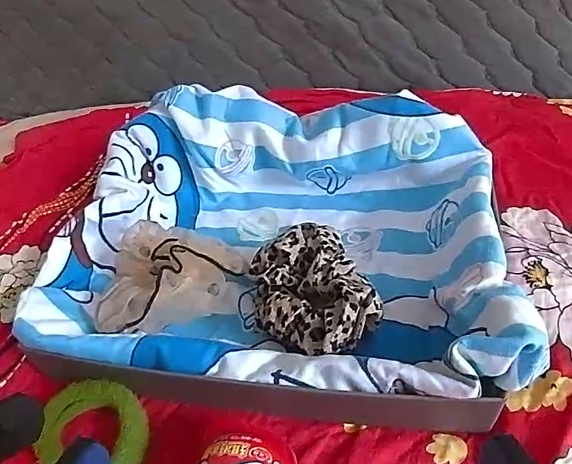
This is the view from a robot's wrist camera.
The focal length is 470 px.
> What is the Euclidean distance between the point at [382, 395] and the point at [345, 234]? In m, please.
Estimated: 0.159 metres.
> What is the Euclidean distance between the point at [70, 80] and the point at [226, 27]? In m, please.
Estimated: 0.258 metres.
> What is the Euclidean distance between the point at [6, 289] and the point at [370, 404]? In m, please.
Estimated: 0.311 metres.
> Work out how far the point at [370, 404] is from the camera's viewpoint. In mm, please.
Approximately 217 millimetres.
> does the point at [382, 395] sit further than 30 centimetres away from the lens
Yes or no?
no
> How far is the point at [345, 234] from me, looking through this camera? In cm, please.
I'd say 35.1 centimetres.
